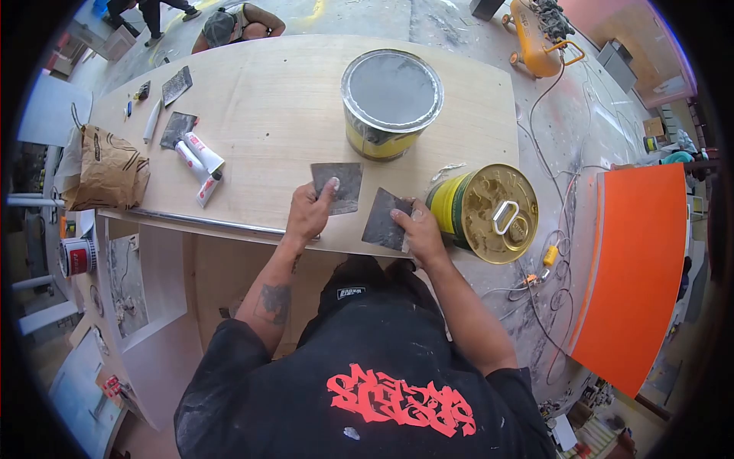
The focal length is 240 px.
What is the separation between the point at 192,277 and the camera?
1202 millimetres

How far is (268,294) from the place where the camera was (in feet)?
1.12

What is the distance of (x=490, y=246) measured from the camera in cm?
34.2

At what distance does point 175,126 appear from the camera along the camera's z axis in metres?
0.47

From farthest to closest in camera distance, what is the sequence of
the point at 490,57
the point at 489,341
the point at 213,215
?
1. the point at 490,57
2. the point at 213,215
3. the point at 489,341

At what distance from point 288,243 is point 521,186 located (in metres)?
0.40

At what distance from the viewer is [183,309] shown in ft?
3.72

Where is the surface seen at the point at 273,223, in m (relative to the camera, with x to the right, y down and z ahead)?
(-0.221, -0.005, 0.517)

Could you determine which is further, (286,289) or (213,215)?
(213,215)

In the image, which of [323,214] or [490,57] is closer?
[323,214]

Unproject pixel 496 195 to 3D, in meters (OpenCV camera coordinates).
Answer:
(0.208, -0.050, 0.339)

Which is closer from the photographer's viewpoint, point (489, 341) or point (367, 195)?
point (489, 341)

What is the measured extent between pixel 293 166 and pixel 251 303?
1.038 ft

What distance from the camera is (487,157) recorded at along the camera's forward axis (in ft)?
1.77

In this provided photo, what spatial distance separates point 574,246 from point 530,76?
1.59 meters

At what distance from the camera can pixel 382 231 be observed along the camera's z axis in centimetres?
45.7

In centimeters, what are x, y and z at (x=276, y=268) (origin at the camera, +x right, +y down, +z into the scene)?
(-14.8, 6.8, 35.2)

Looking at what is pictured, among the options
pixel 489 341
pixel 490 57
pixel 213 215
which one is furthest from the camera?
pixel 490 57

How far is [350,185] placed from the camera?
43.9 centimetres

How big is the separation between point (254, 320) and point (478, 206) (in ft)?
1.29

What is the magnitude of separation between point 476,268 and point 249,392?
152.6 centimetres

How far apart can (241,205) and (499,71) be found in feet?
2.71

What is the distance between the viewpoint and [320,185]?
1.316 ft
